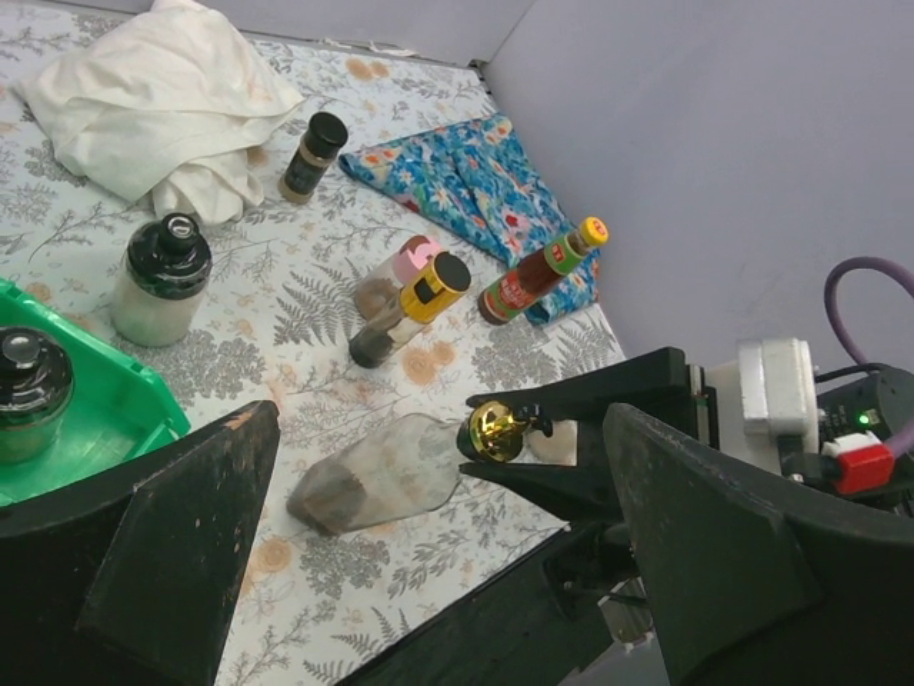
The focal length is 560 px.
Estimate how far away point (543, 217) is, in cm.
84.9
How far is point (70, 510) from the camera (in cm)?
7.7
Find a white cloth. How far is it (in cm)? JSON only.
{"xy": [157, 110], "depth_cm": 50.6}
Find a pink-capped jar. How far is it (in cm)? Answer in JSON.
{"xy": [394, 272], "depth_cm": 56.5}
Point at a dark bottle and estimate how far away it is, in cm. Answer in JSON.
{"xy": [324, 136], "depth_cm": 55.2}
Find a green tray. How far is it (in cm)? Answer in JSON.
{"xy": [122, 415], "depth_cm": 44.2}
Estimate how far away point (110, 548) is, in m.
0.077
